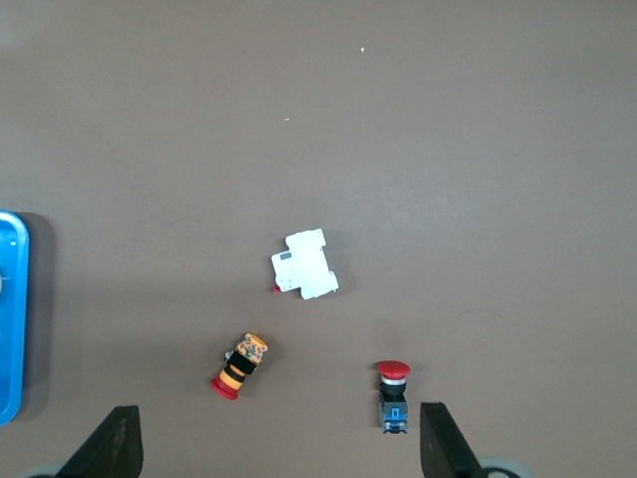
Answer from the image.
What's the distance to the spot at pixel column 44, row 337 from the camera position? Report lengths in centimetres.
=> The range from the camera to the spot at pixel column 44, row 337 is 59 centimetres.
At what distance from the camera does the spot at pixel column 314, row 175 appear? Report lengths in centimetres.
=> Measured from the camera, the spot at pixel column 314, row 175 is 59 centimetres away.
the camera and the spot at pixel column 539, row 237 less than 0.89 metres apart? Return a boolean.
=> True
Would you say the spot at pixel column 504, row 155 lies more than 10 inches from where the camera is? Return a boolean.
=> True
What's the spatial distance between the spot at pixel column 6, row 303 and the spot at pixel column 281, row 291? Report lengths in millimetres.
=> The straight-line distance between the spot at pixel column 6, row 303 and the spot at pixel column 281, row 291 is 354 millimetres.
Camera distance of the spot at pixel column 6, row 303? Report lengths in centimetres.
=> From where the picture was taken, the spot at pixel column 6, row 303 is about 59 centimetres away.
